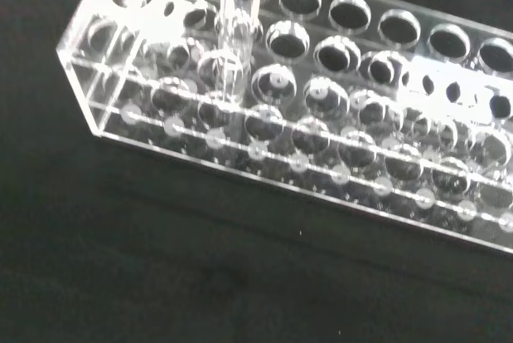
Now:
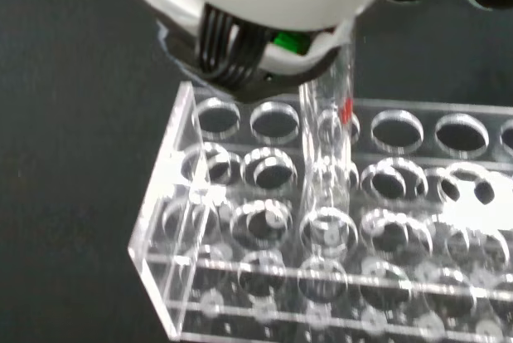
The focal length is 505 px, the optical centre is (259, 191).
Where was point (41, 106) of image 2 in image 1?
out of view
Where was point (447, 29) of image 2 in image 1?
out of view
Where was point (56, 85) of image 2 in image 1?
out of view
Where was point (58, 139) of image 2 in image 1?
out of view
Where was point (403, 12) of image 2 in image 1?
out of view
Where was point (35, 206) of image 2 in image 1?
out of view
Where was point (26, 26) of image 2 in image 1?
out of view
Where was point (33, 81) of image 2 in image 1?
out of view
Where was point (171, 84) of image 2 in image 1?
out of view
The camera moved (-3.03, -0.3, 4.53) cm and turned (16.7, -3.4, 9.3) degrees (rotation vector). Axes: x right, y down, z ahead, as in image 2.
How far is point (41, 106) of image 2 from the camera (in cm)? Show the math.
Match in image 1: out of view, so can't triangulate
Depth by eye ≈ 31.7 cm
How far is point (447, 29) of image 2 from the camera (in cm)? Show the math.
Match in image 1: out of view, so can't triangulate
Depth by eye ≈ 34.8 cm
